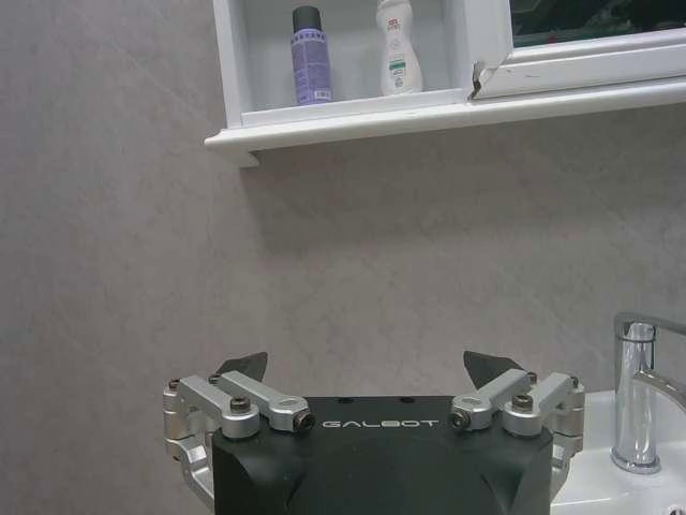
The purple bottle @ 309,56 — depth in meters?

Roughly 0.498 meters from the viewpoint.

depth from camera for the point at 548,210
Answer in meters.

Estimated at 0.584 meters.

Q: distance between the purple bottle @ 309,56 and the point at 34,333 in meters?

0.553 meters or so.

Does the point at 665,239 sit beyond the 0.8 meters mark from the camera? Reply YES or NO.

NO

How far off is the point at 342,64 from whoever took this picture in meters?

About 0.575 meters from the camera.

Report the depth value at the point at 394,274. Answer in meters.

The depth is 0.595 meters.

